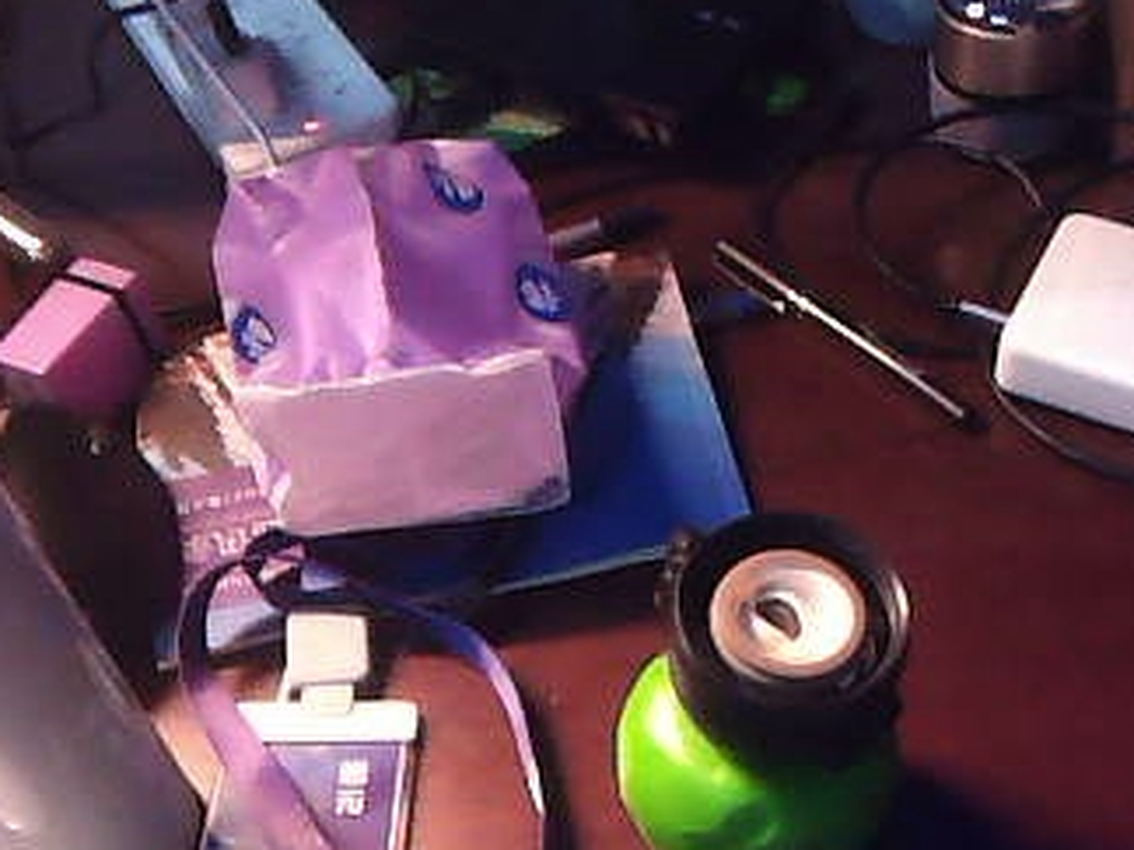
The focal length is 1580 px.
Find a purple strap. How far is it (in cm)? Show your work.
Position in the image: (264, 785)
Edges: (266, 830), (496, 658)
Apparent size = √((496 − 266)² + (830 − 658)²) = 287 px
Real size ≈ 9.2 cm
Distance from the camera = focal length × real size / apparent size = 1580 × 9.2 / 287 = 50.6 cm
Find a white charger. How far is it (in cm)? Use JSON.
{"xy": [1121, 337], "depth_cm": 57.6}
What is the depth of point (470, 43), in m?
0.686
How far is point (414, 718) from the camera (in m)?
0.519
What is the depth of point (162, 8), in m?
0.626
